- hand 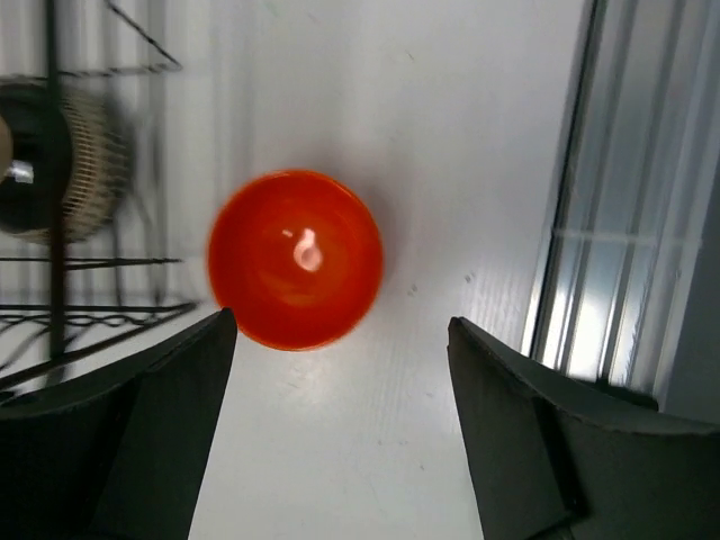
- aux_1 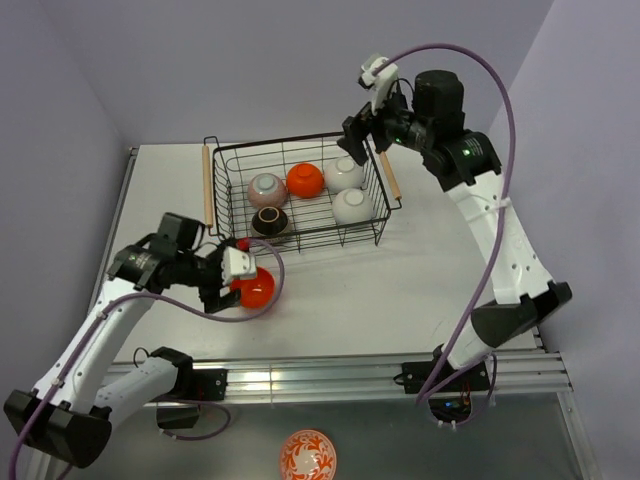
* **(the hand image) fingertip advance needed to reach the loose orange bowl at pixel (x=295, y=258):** 120 millimeters
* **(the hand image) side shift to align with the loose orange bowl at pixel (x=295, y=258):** Left 39 millimeters
